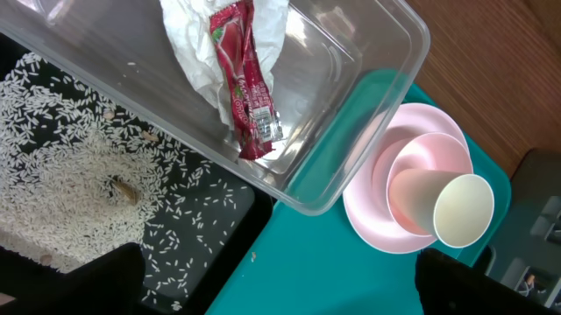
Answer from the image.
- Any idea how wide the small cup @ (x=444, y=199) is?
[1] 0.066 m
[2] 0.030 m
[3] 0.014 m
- [1]
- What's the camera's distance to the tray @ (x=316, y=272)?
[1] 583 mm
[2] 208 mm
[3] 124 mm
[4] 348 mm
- [4]
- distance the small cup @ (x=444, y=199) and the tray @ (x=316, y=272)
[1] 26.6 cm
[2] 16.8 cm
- [2]
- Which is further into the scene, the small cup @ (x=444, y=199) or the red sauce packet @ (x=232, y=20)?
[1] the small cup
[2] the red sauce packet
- [1]
